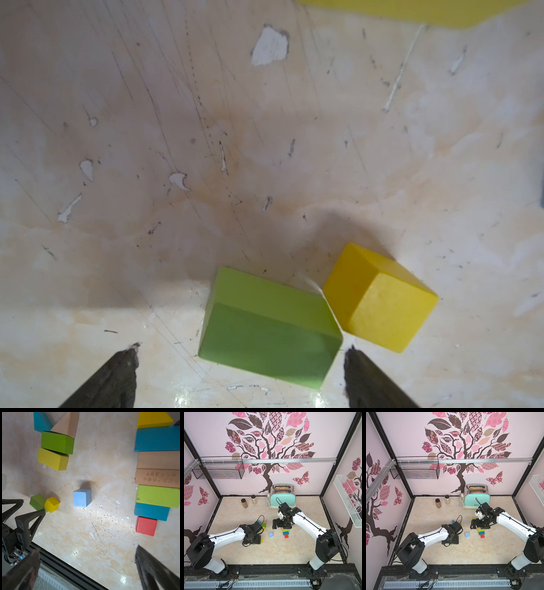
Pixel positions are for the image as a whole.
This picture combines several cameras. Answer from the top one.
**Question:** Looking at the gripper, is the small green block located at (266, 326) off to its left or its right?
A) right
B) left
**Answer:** A

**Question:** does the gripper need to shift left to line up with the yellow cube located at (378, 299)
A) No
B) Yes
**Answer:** A

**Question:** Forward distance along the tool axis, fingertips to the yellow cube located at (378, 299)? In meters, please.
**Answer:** 0.006 meters.

